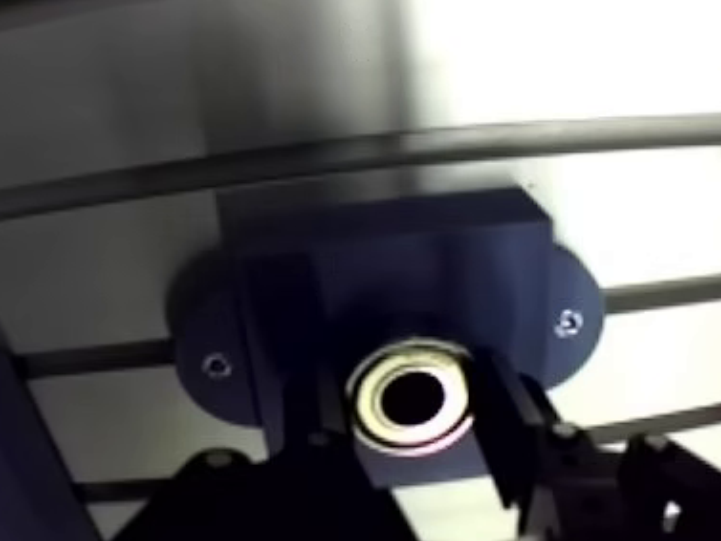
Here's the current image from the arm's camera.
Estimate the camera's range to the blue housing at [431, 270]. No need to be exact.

~17 cm

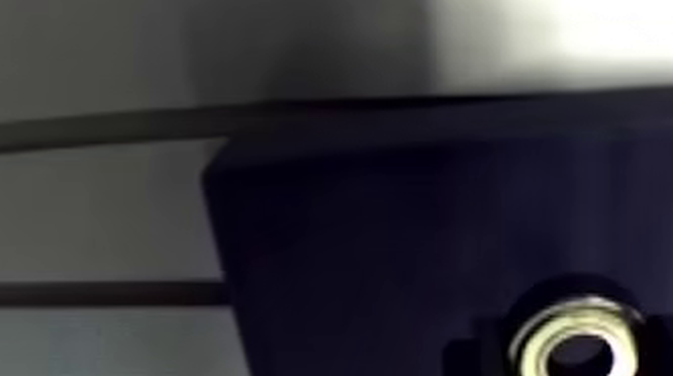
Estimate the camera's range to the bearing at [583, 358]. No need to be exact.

~17 cm

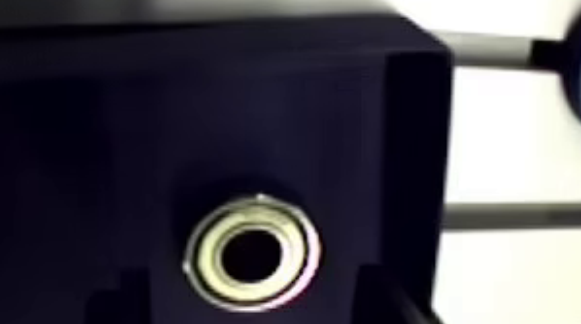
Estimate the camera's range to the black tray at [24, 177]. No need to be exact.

~17 cm

